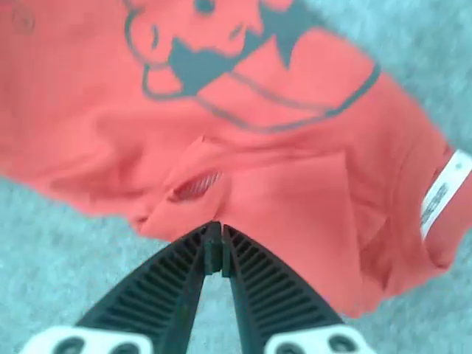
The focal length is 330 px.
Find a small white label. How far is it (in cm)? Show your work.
Position in the image: (458, 169)
Edge pixels: (431, 187), (450, 199)
Size in pixels = sqrt((450 - 431)^2 + (199 - 187)^2) = 22 px
Actual size ≈ 1.1 cm
Depth = focal length * actual size / size in pixels = 330 * 1.1 / 22 = 16.5 cm
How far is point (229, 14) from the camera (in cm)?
15.9
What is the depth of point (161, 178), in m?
0.170
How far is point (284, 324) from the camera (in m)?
0.082
